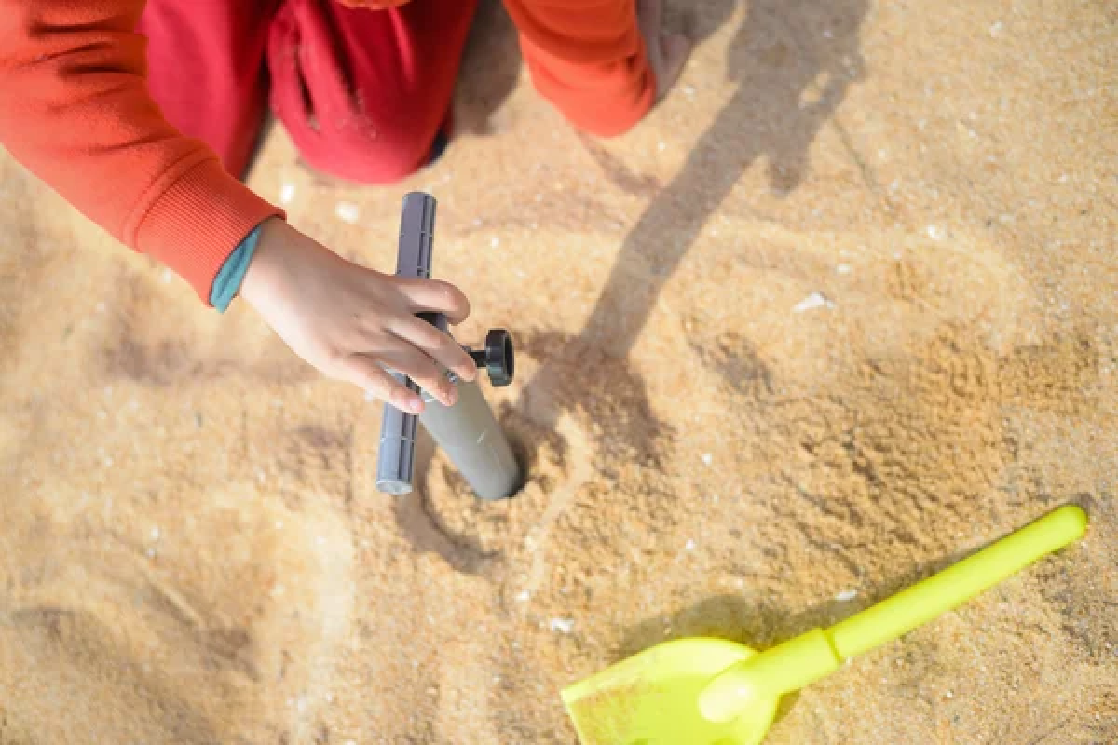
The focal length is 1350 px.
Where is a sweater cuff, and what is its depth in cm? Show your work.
Pixel: (202, 224)
Endpoints: (157, 259), (243, 185)
Span in pixels = sqrt((243 - 157)^2 + (259 - 185)^2) = 113 px
Physical span: about 5.2 cm
Distance from the camera = focal length * physical span / span in pixels = 1350 * 5.2 / 113 = 62.1 cm
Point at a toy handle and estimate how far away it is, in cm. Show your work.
Pixel: (956, 583)
Endpoints: (835, 647), (1085, 514)
Span in pixels = sqrt((1085 - 835)^2 + (647 - 514)^2) = 283 px
Physical span: about 13.5 cm
Distance from the camera = focal length * physical span / span in pixels = 1350 * 13.5 / 283 = 64.4 cm
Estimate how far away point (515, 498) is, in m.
0.729
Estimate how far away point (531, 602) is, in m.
0.711
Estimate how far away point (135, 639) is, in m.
0.742
